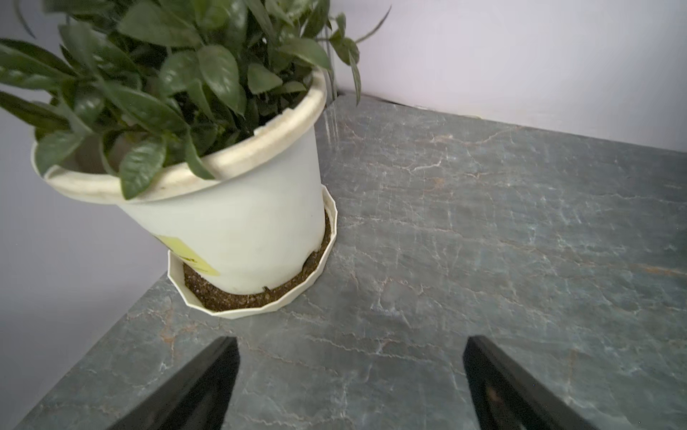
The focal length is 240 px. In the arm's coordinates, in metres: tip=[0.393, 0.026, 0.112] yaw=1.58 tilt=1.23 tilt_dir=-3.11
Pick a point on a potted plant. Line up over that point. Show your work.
Potted plant: pixel (187, 88)
Where the gripper would land: (355, 395)
Error right in the picture ≈ -0.065 m
Error up in the picture ≈ 0.079 m
Picture right, in the arm's axes = (cos(yaw), sin(yaw)) = (cos(1.58), sin(1.58)) = (-0.009, 1.000)
Picture up, in the arm's axes = (-sin(yaw), cos(yaw)) = (-1.000, -0.009)
Move = error right × picture right + error up × picture up = -0.065 × (-0.009, 1.000) + 0.079 × (-1.000, -0.009) = (-0.078, -0.066) m
Goal = tip + move = (0.393, 0.026) + (-0.078, -0.066) = (0.315, -0.040) m
Length of the move = √((-0.078)² + (-0.066)²) = 0.102 m
Lined up before moving (within 0.02 m)? 0.102 ≥ 0.02, so no
